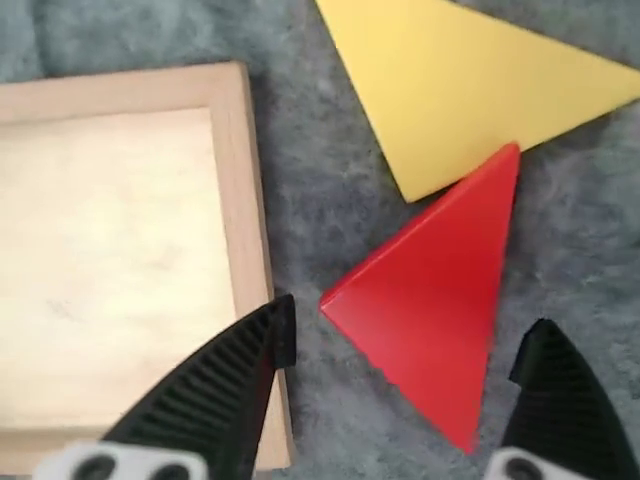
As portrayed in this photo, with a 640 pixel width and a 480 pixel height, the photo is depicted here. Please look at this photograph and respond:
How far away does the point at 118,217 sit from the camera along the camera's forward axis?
0.134 m

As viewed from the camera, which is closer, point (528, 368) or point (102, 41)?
point (528, 368)

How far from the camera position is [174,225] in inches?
5.26

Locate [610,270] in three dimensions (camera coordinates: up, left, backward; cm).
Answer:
(-0.9, -8.0, -12.9)

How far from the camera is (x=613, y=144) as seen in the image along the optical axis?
0.120m

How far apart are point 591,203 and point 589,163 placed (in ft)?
0.036

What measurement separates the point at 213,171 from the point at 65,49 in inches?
2.05

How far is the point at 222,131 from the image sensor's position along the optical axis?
0.119 metres

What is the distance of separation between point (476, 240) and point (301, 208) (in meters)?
0.049

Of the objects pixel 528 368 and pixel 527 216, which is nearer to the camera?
pixel 528 368

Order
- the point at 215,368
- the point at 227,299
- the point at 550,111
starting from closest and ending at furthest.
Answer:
the point at 215,368, the point at 550,111, the point at 227,299

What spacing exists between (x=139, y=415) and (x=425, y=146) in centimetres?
9.1

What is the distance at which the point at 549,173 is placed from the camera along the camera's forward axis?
12.4 cm

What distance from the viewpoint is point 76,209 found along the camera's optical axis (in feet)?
0.440

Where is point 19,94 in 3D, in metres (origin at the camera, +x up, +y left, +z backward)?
(0.039, 0.084, -0.121)

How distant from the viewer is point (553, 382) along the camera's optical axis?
9.5 centimetres

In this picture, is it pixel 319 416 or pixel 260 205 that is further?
pixel 319 416

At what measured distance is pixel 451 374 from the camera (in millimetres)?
129

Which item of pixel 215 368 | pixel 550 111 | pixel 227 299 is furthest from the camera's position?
pixel 227 299

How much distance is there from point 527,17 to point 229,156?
0.084m

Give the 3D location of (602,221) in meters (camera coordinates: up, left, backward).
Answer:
(0.005, -0.076, -0.126)

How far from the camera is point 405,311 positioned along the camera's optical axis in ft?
0.405
